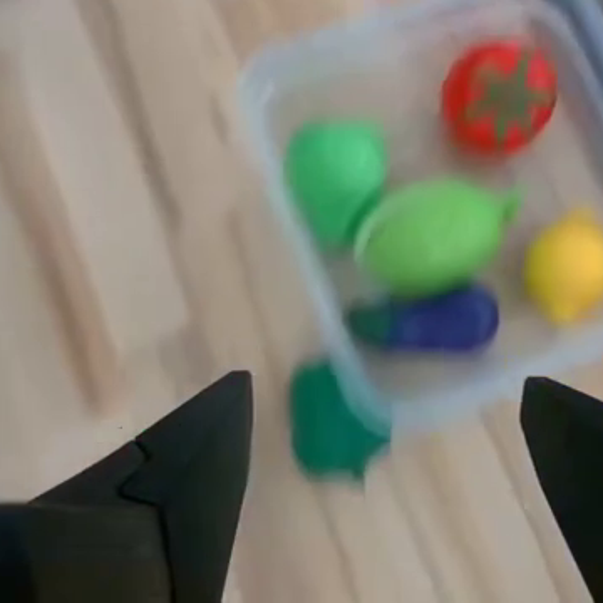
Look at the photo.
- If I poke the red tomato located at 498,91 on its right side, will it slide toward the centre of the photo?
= yes
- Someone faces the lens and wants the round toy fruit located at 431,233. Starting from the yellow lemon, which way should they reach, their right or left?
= right
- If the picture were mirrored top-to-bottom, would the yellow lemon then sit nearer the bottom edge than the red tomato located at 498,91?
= no
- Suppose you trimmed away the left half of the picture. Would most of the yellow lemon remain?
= yes
